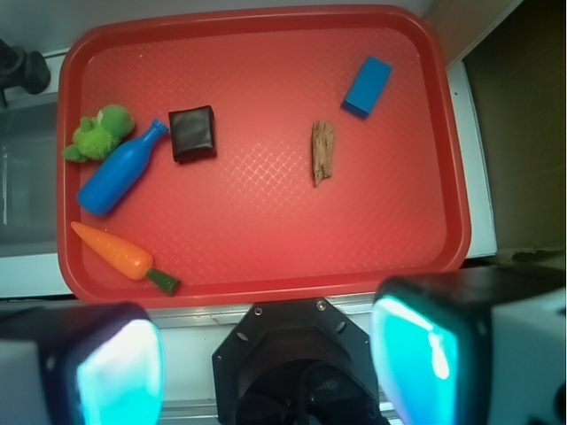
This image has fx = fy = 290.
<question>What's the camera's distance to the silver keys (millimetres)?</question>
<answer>Silver keys not found</answer>
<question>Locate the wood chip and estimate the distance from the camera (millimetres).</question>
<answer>[322, 150], 311 millimeters</answer>
